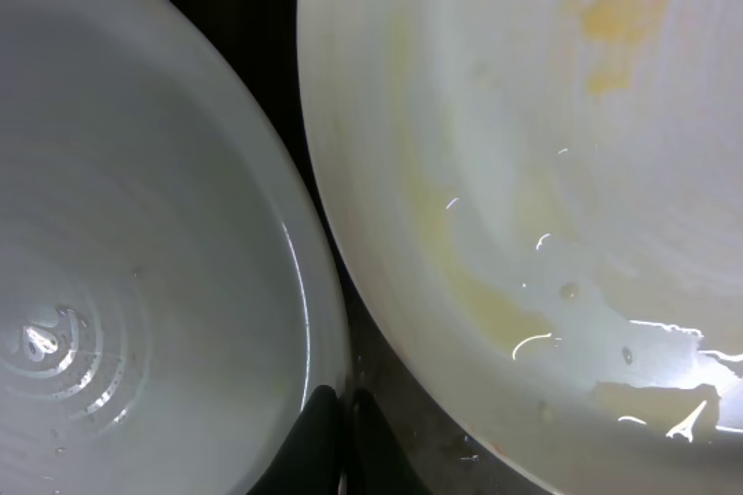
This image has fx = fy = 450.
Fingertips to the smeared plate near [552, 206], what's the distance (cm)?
6.1
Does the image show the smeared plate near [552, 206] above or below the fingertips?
above
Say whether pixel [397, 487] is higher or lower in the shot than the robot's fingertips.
lower
